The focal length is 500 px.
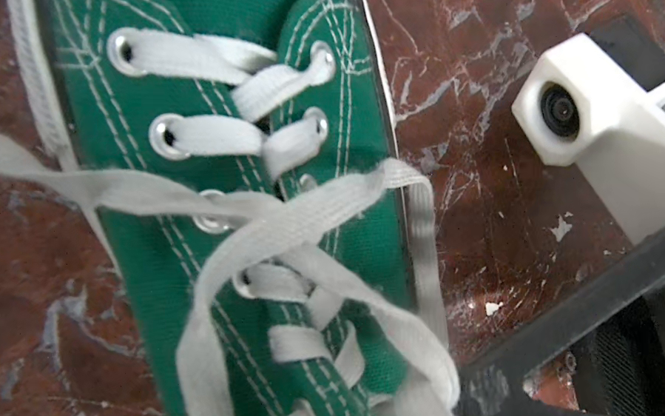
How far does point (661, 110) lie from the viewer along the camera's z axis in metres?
0.147

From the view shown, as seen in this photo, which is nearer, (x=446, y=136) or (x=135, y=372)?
(x=135, y=372)

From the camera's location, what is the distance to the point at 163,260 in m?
0.122

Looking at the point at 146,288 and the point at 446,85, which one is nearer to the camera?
the point at 146,288

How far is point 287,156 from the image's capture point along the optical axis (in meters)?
0.128

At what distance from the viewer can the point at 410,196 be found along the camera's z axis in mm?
161

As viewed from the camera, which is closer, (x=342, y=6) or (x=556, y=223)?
(x=342, y=6)

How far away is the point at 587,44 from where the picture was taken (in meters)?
0.159

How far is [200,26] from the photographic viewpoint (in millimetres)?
132

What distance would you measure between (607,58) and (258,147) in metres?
0.116

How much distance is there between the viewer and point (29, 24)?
135mm

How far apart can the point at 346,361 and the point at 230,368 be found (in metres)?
0.026

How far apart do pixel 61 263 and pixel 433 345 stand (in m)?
0.103

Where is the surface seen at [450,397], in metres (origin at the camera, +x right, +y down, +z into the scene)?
(0.026, 0.039, 0.104)

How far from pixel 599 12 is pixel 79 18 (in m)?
0.216

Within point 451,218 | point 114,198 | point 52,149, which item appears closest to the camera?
point 114,198

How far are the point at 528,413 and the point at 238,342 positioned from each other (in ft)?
0.223

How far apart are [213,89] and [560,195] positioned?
0.151 m

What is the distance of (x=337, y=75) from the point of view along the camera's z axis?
0.488 ft

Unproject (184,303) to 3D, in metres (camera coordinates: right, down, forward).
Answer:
(-0.031, 0.020, 0.119)

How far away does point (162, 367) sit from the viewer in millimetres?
119

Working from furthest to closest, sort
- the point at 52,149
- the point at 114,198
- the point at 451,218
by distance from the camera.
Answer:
the point at 451,218 → the point at 52,149 → the point at 114,198

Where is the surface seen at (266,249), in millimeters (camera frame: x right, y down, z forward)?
(-13, 9, 117)
